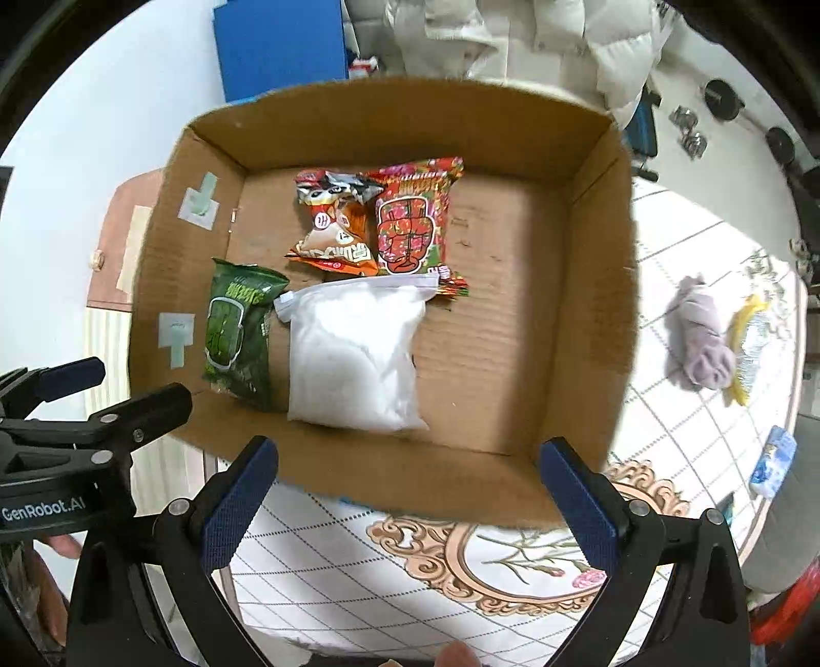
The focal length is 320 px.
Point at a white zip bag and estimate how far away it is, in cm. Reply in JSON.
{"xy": [354, 353], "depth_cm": 20.5}
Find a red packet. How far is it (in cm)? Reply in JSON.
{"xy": [412, 220], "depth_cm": 21.9}
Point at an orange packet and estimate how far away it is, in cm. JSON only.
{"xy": [333, 226], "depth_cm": 21.0}
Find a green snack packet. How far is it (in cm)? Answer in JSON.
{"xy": [238, 334], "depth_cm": 22.4}
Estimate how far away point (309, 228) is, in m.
0.27
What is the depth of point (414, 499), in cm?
16.1
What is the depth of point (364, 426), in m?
0.22
